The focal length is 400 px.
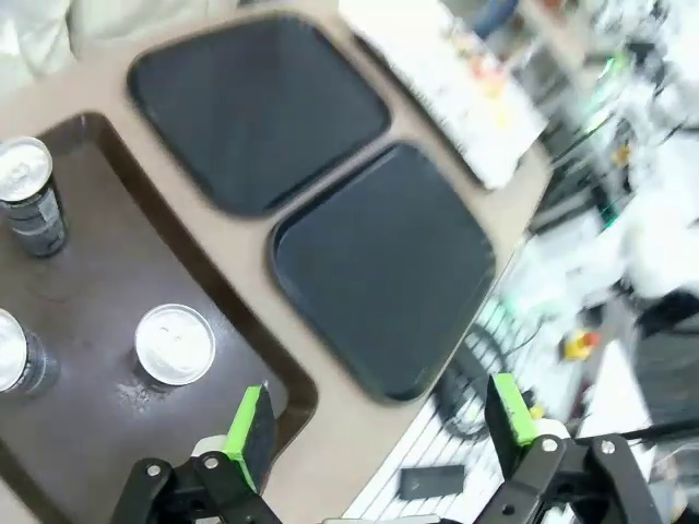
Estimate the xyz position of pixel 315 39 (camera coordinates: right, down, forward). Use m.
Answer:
(-0.055, -0.366, 0.562)

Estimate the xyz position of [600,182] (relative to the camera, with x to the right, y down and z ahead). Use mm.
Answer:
(1606, -543, 2145)

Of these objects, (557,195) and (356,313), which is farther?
(557,195)

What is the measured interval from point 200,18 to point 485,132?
1.806ft

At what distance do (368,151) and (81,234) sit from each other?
0.386 m

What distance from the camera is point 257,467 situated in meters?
0.104

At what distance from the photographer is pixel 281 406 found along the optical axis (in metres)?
0.370

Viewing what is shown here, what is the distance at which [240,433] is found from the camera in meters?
0.105

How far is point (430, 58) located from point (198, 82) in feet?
1.472

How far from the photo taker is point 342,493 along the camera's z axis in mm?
371

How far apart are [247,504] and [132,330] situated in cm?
29.6

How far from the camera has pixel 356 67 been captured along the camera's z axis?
59.2cm

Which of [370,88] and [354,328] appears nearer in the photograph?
[354,328]

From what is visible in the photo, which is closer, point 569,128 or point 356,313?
point 356,313

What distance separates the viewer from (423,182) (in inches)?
22.92

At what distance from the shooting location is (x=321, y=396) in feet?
1.302

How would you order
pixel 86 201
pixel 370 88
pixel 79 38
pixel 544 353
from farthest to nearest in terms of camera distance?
pixel 544 353 → pixel 370 88 → pixel 79 38 → pixel 86 201

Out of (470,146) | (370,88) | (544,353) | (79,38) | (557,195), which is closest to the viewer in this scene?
(79,38)

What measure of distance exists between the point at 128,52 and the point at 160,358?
40.1 centimetres

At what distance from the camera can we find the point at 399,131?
1.949 feet

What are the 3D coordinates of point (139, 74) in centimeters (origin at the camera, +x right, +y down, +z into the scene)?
(-25.1, -23.0, 38.7)

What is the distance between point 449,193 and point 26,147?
56.2cm

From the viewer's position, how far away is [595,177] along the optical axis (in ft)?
7.040
